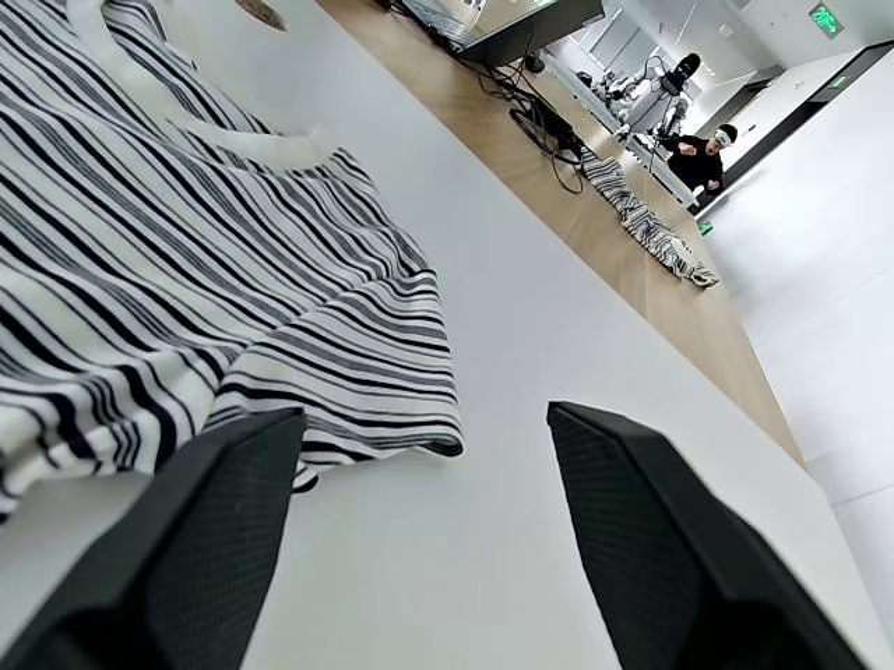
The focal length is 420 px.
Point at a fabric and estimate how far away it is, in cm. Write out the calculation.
Location: (660, 240)
Edges: (584, 152), (701, 287)
Apparent size = √((701 − 584)² + (287 − 152)²) = 179 px
Real size ≈ 32.3 cm
Distance from the camera = focal length × real size / apparent size = 420 × 32.3 / 179 = 75.8 cm
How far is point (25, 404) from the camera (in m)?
0.089
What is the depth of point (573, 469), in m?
0.089
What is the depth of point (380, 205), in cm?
24.4
